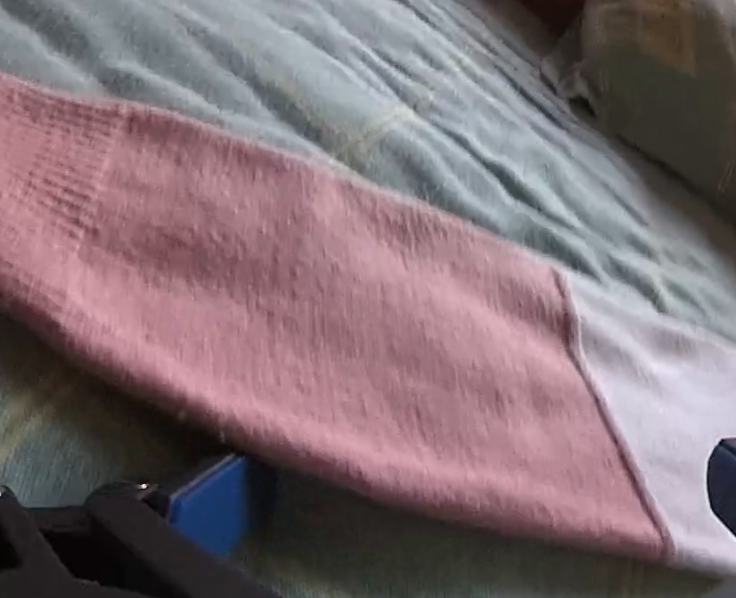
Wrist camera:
**Estimate the depth separation of point <556, 444> relative to point <281, 580>. Give it in cm. Number only.**
6.5

**Estimate how far from the lens point <639, 206> is. Give it in cm. Number only.**
40.8

**How far is point <30, 173> from me, looking through this camera, in cm? Number only.**
14.9

